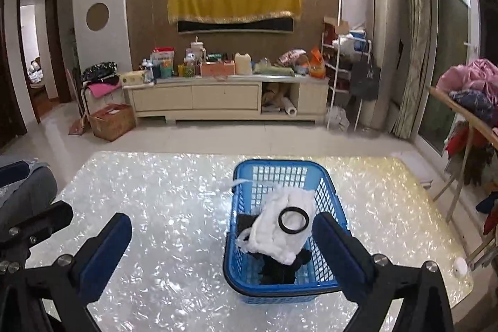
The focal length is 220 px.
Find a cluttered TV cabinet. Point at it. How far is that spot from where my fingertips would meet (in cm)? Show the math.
Where the fingertips would meet: pixel (224, 210), depth ~ 12.9 cm
Cluttered TV cabinet: pixel (222, 95), depth ~ 170.4 cm
Forward = object depth - fingertip depth = 170.4 - 12.9 = 157.5 cm
Right of the fingertips ~ -0.9 cm
Down from the fingertips ~ -48.9 cm
Straight-line distance = sqrt(forward**2 + right**2 + down**2) = sqrt(157.5**2 + (-0.9)**2 + (-48.9)**2) = 164.9 cm
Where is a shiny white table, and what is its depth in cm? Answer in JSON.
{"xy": [169, 193], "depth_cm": 53.9}
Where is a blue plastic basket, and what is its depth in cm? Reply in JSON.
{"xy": [325, 179], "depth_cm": 37.0}
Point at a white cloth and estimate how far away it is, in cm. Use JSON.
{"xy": [271, 232], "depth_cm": 29.5}
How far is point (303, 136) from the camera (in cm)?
162.0
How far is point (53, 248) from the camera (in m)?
0.357
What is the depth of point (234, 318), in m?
0.275
